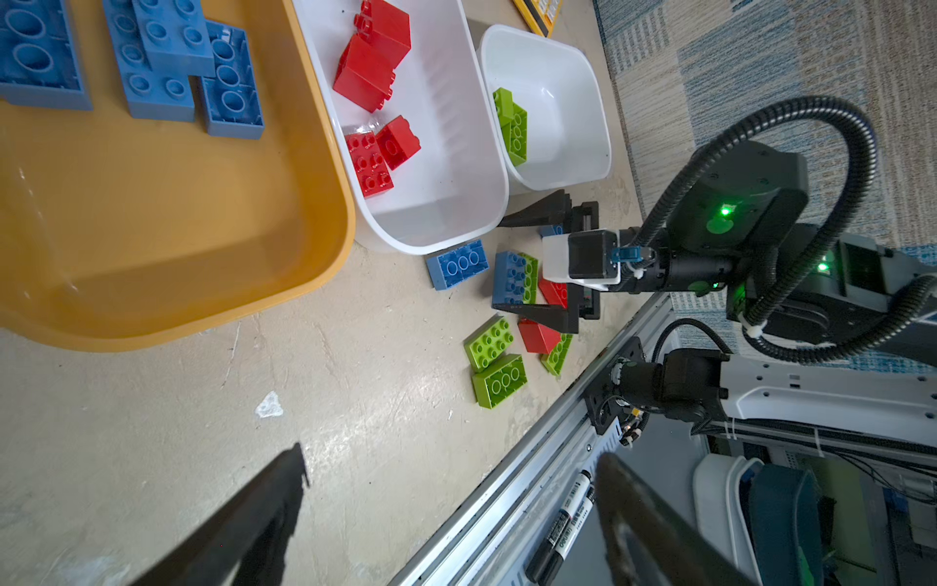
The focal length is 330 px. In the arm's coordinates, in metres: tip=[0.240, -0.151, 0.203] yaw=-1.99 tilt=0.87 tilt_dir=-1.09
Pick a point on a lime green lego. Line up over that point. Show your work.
Lime green lego: pixel (554, 359)
Going straight down, the gripper lands at: (292, 396)
Error right in the image: about 0.319 m
Error up in the image: about 0.016 m
Image right, in the arm's axes = (cos(yaw), sin(yaw)) = (cos(-1.99), sin(-1.99)) = (-0.407, -0.913)
Image up, in the arm's axes = (-sin(yaw), cos(yaw)) = (0.913, -0.407)
Move = error right * image right + error up * image up = 0.319 * (-0.407, -0.913) + 0.016 * (0.913, -0.407) = (-0.115, -0.298) m
Goal = tip + move = (0.240, -0.151) + (-0.115, -0.298) = (0.125, -0.449) m
Distance to move = sqrt((-0.115)^2 + (-0.298)^2) = 0.319 m
Lined up before the move (within 0.02 m)? 0.319 >= 0.02, so no
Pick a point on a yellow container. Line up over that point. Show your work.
Yellow container: pixel (167, 228)
Going straight down, the gripper lands at: (292, 396)
Error right in the image: about -0.082 m
Error up in the image: about 0.103 m
Image right, in the arm's axes = (cos(yaw), sin(yaw)) = (cos(-1.99), sin(-1.99)) = (-0.407, -0.913)
Image up, in the arm's axes = (-sin(yaw), cos(yaw)) = (0.913, -0.407)
Move = error right * image right + error up * image up = -0.082 * (-0.407, -0.913) + 0.103 * (0.913, -0.407) = (0.127, 0.033) m
Goal = tip + move = (0.240, -0.151) + (0.127, 0.033) = (0.367, -0.118) m
Distance to move = sqrt(0.127^2 + 0.033^2) = 0.131 m
Lined up before the move (within 0.02 m)? 0.131 >= 0.02, so no
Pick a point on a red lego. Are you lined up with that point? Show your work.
Red lego: pixel (372, 172)
Going straight down, the gripper lands at: (292, 396)
Error right in the image: about 0.045 m
Error up in the image: about 0.171 m
Image right, in the arm's axes = (cos(yaw), sin(yaw)) = (cos(-1.99), sin(-1.99)) = (-0.407, -0.913)
Image up, in the arm's axes = (-sin(yaw), cos(yaw)) = (0.913, -0.407)
Move = error right * image right + error up * image up = 0.045 * (-0.407, -0.913) + 0.171 * (0.913, -0.407) = (0.138, -0.111) m
Goal = tip + move = (0.240, -0.151) + (0.138, -0.111) = (0.378, -0.262) m
Distance to move = sqrt(0.138^2 + (-0.111)^2) = 0.177 m
Lined up (within 0.02 m)? 0.177 >= 0.02, so no
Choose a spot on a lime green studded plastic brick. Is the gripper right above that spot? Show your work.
Lime green studded plastic brick: pixel (496, 383)
Going straight down, the gripper lands at: (292, 396)
Error right in the image: about 0.201 m
Error up in the image: about -0.004 m
Image right, in the arm's axes = (cos(yaw), sin(yaw)) = (cos(-1.99), sin(-1.99)) = (-0.407, -0.913)
Image up, in the arm's axes = (-sin(yaw), cos(yaw)) = (0.913, -0.407)
Move = error right * image right + error up * image up = 0.201 * (-0.407, -0.913) + (-0.004) * (0.913, -0.407) = (-0.085, -0.182) m
Goal = tip + move = (0.240, -0.151) + (-0.085, -0.182) = (0.155, -0.333) m
Distance to move = sqrt((-0.085)^2 + (-0.182)^2) = 0.201 m
Lined up (within 0.02 m)? 0.201 >= 0.02, so no
